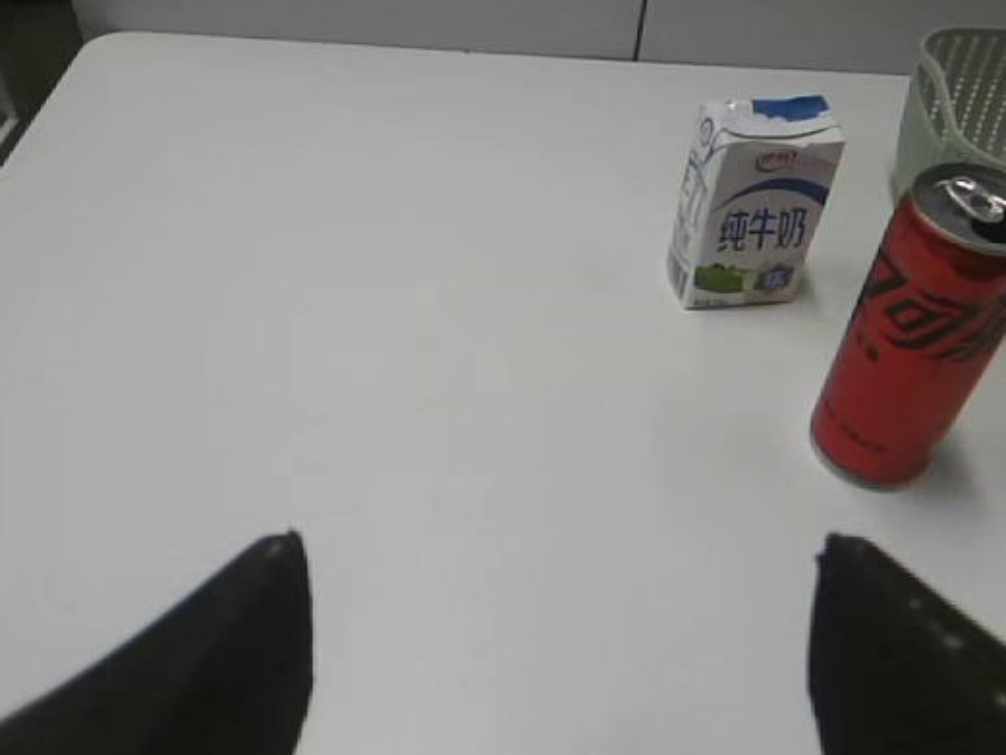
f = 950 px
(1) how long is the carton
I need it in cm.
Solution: 10.9 centimeters
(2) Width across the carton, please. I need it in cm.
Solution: 7.0 centimeters
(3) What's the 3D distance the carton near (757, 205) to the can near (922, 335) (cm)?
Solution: 12.0 centimeters
